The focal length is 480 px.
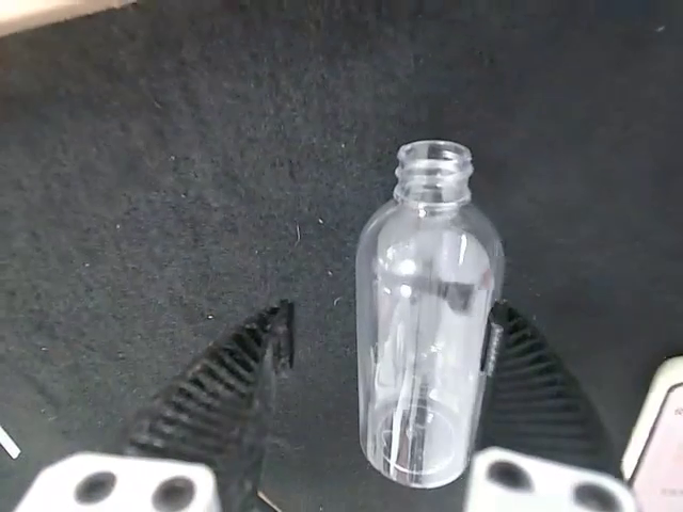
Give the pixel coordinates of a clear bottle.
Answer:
(427, 319)

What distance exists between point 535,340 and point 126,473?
3.39 inches

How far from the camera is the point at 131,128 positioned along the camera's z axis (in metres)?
0.147

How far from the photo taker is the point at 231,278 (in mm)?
171

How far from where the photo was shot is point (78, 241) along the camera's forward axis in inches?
6.68

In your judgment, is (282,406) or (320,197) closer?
(320,197)

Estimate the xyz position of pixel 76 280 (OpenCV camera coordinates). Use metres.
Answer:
(-0.095, 0.011, 0.178)

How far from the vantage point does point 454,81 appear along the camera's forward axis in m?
0.131

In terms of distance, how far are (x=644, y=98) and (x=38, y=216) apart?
0.615 feet

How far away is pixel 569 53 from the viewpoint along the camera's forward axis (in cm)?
12.4

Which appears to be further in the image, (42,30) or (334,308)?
(334,308)

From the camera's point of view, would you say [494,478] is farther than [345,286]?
No

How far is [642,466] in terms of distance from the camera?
0.195 meters

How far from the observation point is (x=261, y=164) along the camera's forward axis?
148mm

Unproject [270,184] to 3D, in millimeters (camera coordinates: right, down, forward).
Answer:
(-20, -21, 151)

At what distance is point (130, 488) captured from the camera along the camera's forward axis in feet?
0.242

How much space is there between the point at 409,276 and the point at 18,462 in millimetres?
239
